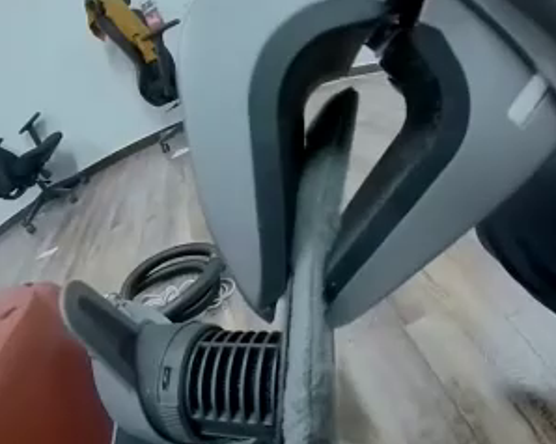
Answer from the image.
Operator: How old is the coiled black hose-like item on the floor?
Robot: I can't tell its age from a photo.
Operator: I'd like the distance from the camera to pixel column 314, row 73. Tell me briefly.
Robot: Depth: 106 mm.
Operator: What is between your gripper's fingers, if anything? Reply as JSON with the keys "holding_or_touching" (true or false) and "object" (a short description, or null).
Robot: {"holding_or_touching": true, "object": "long, soft-looking grey item"}
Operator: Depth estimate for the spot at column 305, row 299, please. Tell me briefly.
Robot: Roughly 100 mm from the viewpoint.
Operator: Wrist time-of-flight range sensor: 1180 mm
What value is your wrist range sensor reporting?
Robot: My wrist range sensor is reporting 1180 mm.
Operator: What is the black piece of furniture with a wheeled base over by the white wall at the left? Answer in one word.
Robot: Chair
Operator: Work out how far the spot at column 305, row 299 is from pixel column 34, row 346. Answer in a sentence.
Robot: My estimate is 122 mm.
